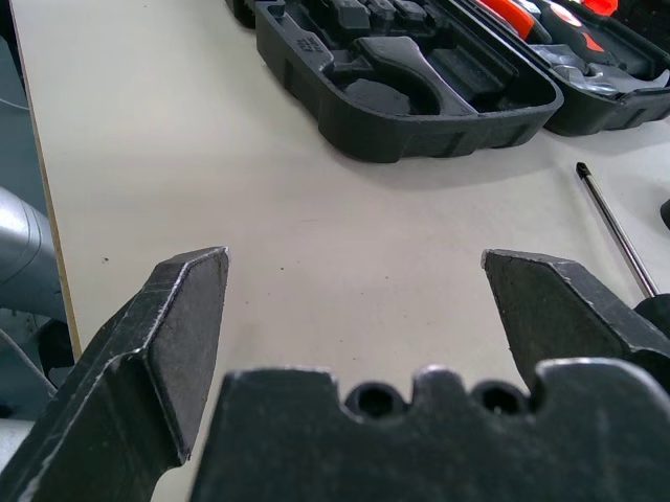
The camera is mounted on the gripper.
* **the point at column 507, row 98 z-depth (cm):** 25
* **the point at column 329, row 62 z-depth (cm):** 21
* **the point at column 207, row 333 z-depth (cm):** 8
